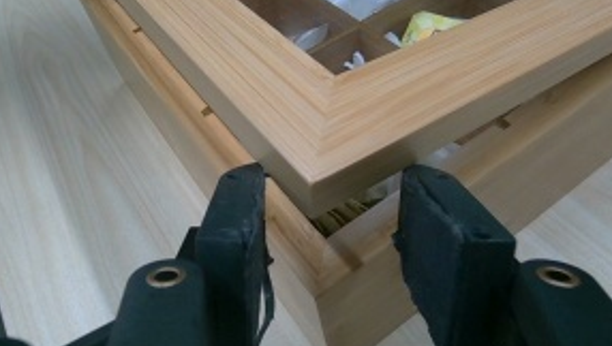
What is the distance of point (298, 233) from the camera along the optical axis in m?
0.119

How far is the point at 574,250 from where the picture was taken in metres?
0.196

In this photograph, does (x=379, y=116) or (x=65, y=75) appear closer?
(x=379, y=116)

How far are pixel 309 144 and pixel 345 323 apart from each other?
0.077m

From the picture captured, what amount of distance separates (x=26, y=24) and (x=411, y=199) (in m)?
0.394

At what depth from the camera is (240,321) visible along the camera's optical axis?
0.233 feet

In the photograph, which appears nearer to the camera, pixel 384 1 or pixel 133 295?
pixel 133 295

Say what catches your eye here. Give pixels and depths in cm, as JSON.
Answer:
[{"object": "lid", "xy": [268, 73], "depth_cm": 10.0}, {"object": "box", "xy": [589, 127], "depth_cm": 16.8}]

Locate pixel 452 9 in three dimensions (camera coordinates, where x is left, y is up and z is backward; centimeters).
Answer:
(-6.5, 7.3, -20.8)

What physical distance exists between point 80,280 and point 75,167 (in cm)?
7.5

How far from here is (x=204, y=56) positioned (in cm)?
10.7

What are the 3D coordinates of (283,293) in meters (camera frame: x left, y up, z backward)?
(0.009, -0.045, -0.175)

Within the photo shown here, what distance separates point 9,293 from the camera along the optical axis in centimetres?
21.5

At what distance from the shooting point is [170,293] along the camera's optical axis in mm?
63

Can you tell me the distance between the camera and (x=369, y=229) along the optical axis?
119 millimetres

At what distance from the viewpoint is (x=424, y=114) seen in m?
0.094

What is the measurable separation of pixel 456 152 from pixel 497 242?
0.068 m

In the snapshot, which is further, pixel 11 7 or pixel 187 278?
pixel 11 7
